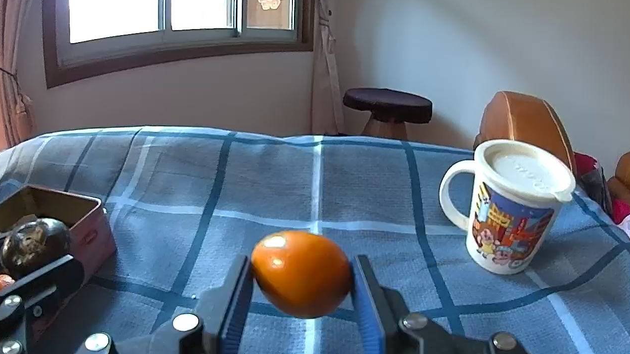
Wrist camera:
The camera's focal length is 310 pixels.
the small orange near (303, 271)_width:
34 millimeters
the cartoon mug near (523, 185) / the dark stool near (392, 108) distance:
1769 millimeters
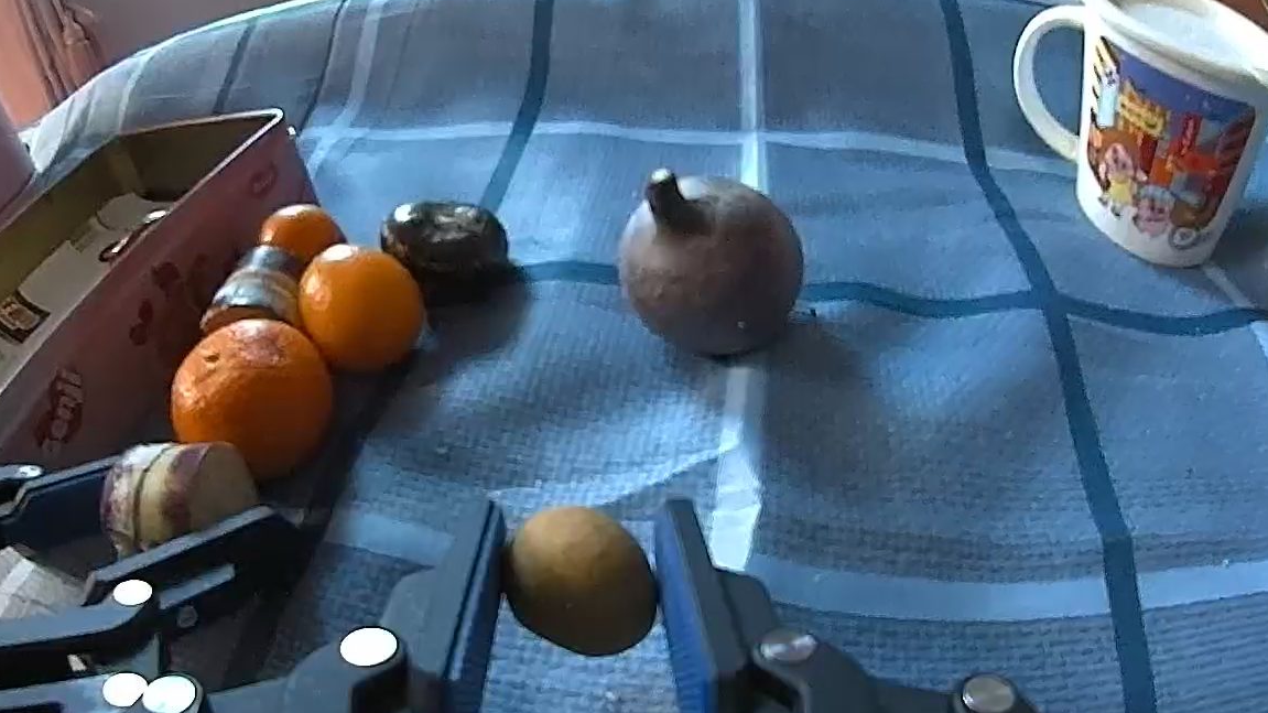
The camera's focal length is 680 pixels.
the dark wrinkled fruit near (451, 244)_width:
36 millimeters
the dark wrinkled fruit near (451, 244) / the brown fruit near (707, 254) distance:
83 millimeters
